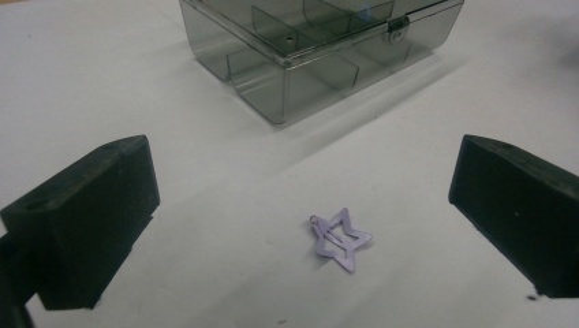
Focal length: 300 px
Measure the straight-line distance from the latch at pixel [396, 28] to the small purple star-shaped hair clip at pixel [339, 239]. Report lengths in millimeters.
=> I'd say 148 millimeters.
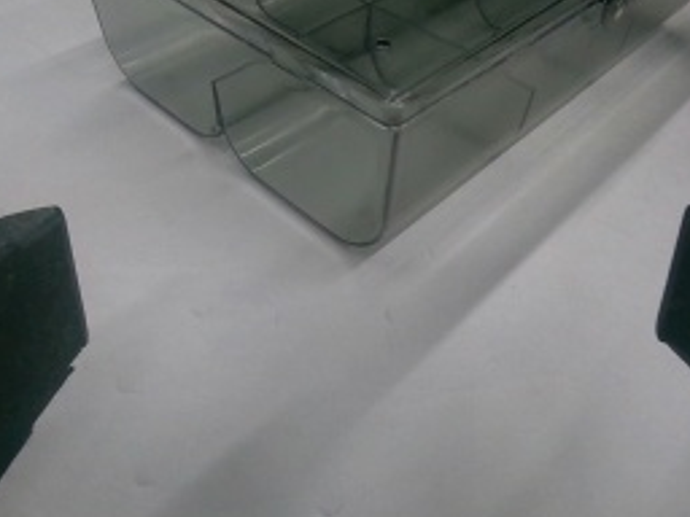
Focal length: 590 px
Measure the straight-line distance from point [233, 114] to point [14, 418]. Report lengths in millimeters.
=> I'd say 113 millimeters.
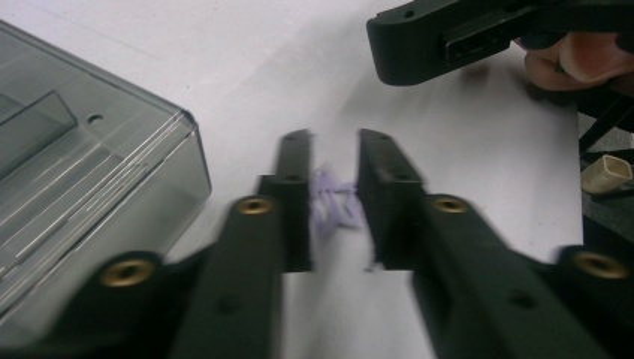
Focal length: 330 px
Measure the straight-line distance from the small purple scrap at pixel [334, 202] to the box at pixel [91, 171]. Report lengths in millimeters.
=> I'd say 95 millimeters.
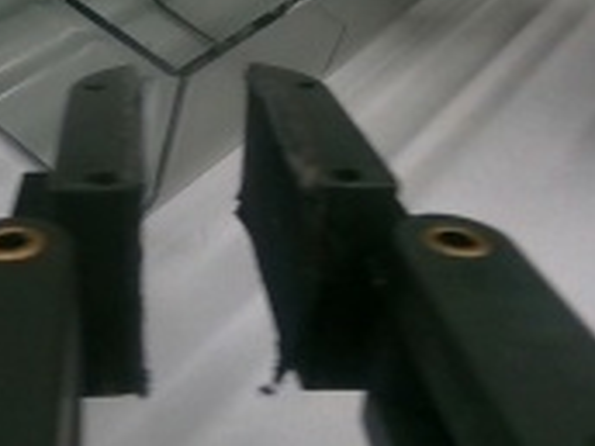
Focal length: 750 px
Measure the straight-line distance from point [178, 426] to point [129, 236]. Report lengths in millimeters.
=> I'd say 60 millimeters.
